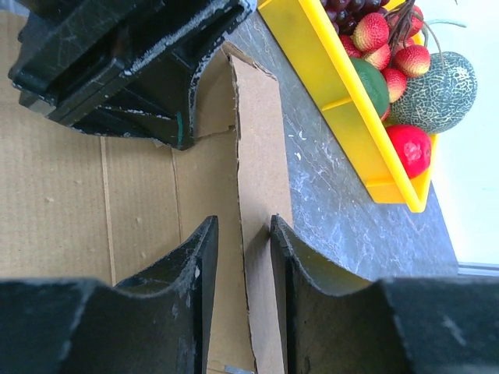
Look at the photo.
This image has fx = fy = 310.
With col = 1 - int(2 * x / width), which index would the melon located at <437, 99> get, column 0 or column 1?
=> Column 0
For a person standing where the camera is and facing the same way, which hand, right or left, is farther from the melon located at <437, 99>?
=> Left
